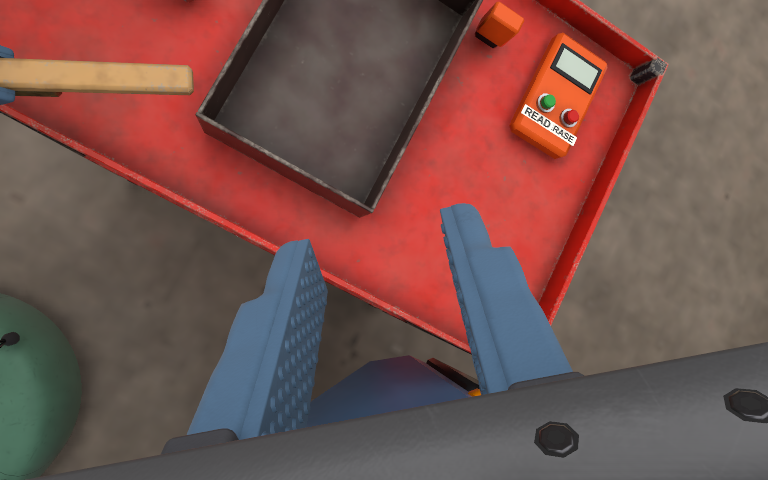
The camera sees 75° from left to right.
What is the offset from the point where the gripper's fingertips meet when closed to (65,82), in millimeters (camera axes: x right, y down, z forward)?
(-283, -144, 294)

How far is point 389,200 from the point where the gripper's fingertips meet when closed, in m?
0.52

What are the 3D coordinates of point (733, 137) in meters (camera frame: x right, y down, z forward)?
(1.257, -0.369, 1.802)

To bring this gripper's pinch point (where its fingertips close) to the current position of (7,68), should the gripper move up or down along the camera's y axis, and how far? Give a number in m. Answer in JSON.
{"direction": "up", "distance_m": 0.153}

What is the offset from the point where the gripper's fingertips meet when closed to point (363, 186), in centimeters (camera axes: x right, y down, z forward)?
(-2.6, -7.3, 50.1)

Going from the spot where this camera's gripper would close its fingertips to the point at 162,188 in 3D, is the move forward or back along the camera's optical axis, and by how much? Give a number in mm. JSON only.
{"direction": "forward", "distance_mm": 410}

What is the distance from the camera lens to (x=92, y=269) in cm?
131.0

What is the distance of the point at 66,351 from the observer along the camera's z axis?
1.23m

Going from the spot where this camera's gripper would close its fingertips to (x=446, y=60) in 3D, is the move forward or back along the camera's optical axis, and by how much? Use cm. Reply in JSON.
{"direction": "forward", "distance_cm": 46.0}

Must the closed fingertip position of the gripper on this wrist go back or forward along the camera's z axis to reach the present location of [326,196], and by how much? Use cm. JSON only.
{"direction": "forward", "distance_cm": 46.8}

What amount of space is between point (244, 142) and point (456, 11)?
355 mm

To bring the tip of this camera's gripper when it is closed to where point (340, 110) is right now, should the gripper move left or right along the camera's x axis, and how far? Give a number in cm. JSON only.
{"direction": "left", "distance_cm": 5.6}

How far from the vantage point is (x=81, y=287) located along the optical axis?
1303mm

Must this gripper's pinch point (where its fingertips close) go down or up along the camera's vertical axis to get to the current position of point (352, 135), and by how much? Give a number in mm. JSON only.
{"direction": "up", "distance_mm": 139}

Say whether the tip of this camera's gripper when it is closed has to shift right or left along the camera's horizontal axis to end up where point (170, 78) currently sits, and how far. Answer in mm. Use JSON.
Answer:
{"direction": "left", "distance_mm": 198}

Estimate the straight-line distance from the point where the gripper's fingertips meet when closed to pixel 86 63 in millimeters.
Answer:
433

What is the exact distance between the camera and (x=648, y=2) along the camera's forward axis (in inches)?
68.29

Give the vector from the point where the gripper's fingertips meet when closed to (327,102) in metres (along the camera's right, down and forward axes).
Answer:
(-0.072, -0.181, 0.493)

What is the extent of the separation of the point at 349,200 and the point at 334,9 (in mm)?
267

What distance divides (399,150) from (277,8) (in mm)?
237
